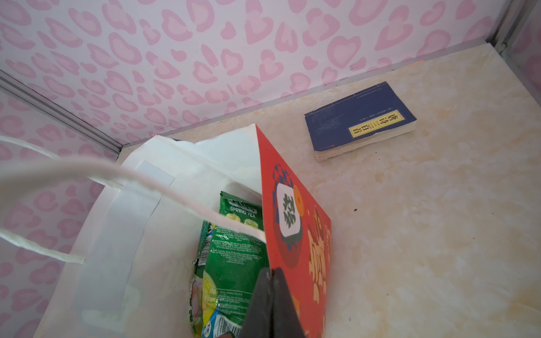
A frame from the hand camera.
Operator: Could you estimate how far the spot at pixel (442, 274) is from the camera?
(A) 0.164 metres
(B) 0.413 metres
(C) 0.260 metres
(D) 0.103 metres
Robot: (C) 0.260 metres
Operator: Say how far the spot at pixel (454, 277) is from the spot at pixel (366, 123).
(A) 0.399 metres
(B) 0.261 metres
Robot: (B) 0.261 metres
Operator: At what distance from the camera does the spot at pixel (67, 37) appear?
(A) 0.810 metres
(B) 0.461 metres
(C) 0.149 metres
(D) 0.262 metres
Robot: (B) 0.461 metres
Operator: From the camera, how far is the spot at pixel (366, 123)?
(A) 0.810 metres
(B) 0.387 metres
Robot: (B) 0.387 metres
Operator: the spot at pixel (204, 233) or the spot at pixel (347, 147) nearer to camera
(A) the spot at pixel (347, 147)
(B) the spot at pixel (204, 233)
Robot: (B) the spot at pixel (204, 233)
